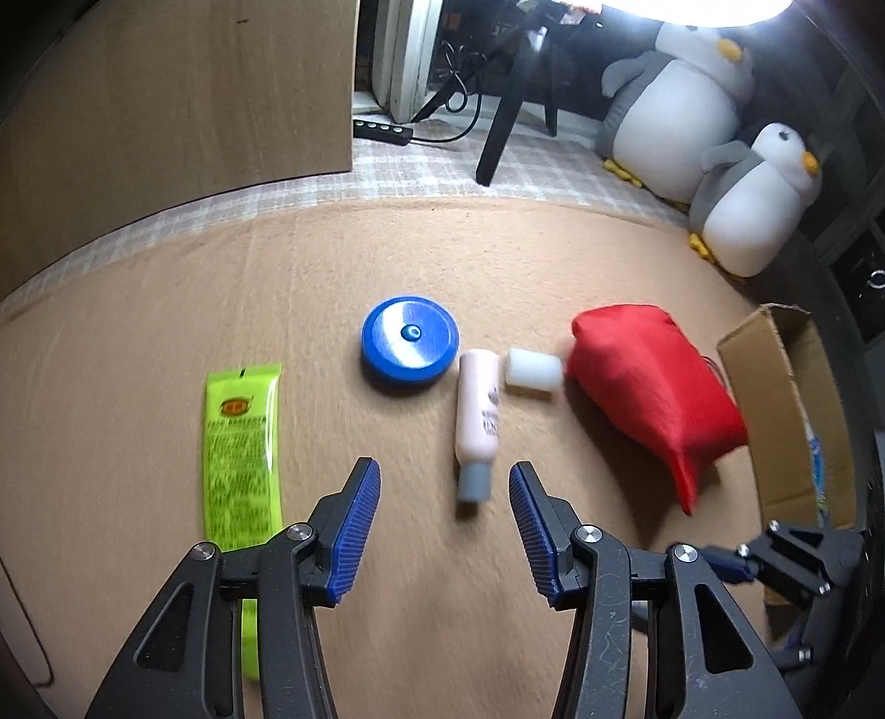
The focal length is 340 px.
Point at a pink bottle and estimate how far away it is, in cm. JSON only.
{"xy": [478, 411], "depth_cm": 15.5}
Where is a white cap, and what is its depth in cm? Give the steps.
Pixel: (533, 371)
Endpoints: (532, 391), (536, 352)
Size in the image = sqrt((536 - 532)^2 + (391 - 352)^2) = 39 px
Actual size ≈ 2.1 cm
Distance from the camera = focal length * actual size / size in the image = 340 * 2.1 / 39 = 18.3 cm
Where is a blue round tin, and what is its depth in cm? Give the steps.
Pixel: (410, 345)
Endpoints: (360, 340), (459, 340)
Size in the image = 459 - 360 = 99 px
Actual size ≈ 5.1 cm
Distance from the camera = focal length * actual size / size in the image = 340 * 5.1 / 99 = 17.5 cm
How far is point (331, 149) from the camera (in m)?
0.221
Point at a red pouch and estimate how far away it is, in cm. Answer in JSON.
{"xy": [653, 382], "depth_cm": 14.6}
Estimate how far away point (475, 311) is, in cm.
20.0
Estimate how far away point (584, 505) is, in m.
0.163
